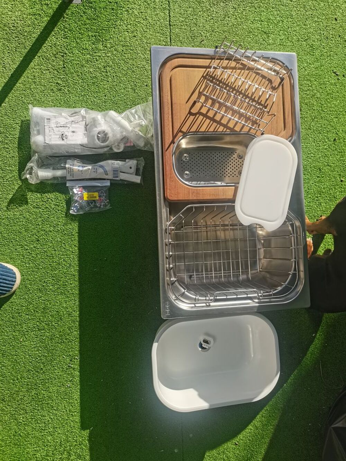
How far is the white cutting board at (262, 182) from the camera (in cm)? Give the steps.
Opposite edges: (276, 135), (257, 224)
True size ≈ 29.7 cm
Size in the image = √((276 - 257)² + (224 - 135)²) = 91 px
Focal length ≈ 350 px
Depth = focal length × true size / size in the image = 350 × 29.7 / 91 = 114.2 cm
